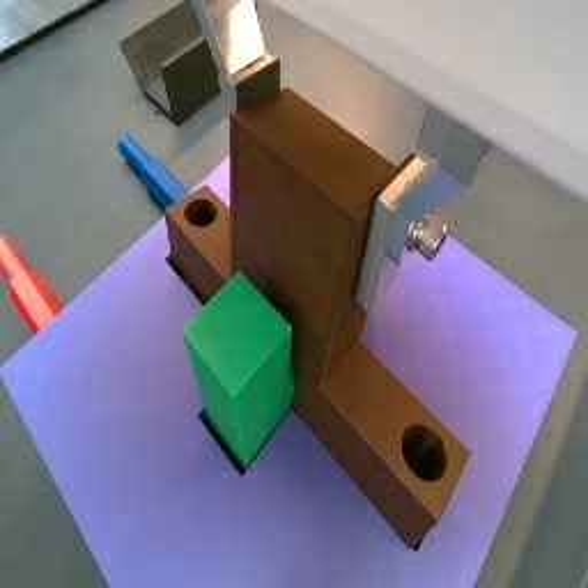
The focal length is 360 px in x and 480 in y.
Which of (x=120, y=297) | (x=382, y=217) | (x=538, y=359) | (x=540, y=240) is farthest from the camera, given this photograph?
(x=540, y=240)

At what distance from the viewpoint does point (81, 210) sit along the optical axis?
1.052 ft

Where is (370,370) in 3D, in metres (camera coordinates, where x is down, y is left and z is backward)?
(0.027, -0.040, -0.174)

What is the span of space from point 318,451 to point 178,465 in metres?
0.069

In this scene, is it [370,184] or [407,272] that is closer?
[370,184]

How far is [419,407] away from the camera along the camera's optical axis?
0.167 metres

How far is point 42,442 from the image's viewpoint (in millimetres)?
180

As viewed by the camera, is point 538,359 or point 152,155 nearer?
point 538,359

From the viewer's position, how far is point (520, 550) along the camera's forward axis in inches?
7.95

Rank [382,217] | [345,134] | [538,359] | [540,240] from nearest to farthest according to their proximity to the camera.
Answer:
1. [382,217]
2. [345,134]
3. [538,359]
4. [540,240]

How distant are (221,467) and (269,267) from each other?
7.7cm

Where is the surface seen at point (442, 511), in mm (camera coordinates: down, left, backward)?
(65, -62, -143)

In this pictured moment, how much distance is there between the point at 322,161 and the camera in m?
0.126

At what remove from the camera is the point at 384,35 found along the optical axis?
7.0 centimetres

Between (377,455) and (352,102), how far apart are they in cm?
30.1

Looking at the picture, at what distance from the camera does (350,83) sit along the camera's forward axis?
0.387 m

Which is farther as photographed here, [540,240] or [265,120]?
[540,240]

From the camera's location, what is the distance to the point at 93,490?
17.1cm

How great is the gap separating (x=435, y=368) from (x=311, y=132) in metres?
0.118

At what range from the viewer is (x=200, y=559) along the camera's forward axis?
15.8cm

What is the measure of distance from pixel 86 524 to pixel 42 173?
0.929 ft

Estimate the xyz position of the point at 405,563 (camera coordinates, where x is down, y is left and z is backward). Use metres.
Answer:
(0.087, -0.052, -0.155)

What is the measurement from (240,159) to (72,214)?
0.246 meters
